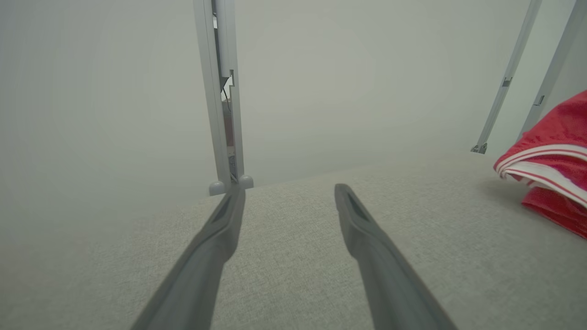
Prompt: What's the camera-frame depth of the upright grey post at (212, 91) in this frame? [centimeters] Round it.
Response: 49

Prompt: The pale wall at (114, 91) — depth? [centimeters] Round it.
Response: 41

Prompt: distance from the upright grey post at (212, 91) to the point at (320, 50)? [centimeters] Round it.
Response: 28

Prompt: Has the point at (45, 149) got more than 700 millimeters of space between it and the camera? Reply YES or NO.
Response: NO

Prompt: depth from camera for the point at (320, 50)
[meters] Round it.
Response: 0.54

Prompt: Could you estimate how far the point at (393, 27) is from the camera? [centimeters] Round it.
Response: 59

